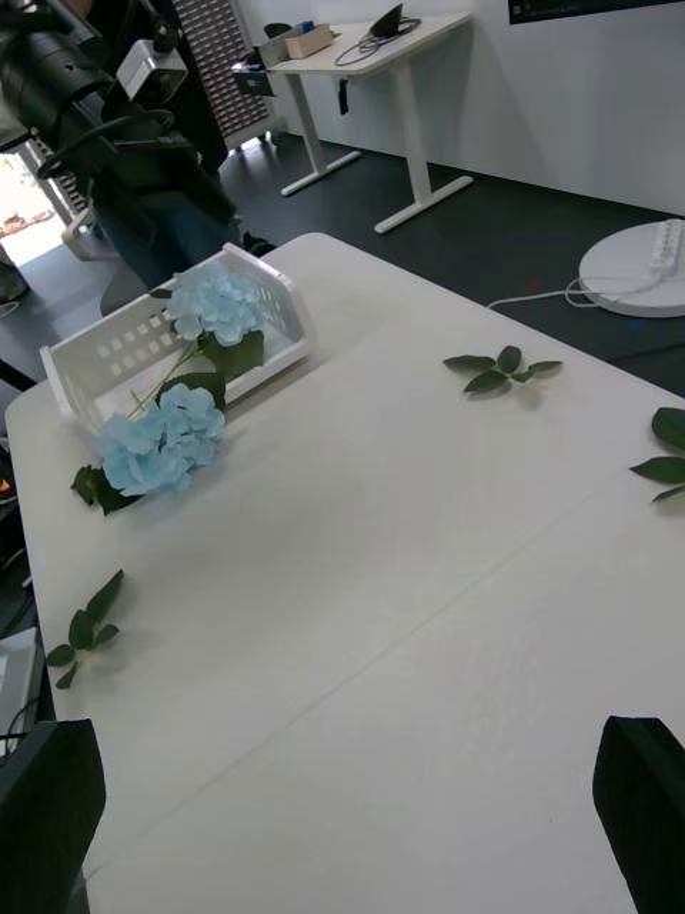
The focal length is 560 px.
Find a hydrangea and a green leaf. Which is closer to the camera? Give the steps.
Hydrangea: pixel (163, 449), depth ≈ 71.4 cm
Green leaf: pixel (103, 601), depth ≈ 64.6 cm
Depths: 64.6 < 71.4
Closer: green leaf
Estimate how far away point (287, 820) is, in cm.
43.6
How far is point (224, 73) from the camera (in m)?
3.87
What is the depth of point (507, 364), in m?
0.72
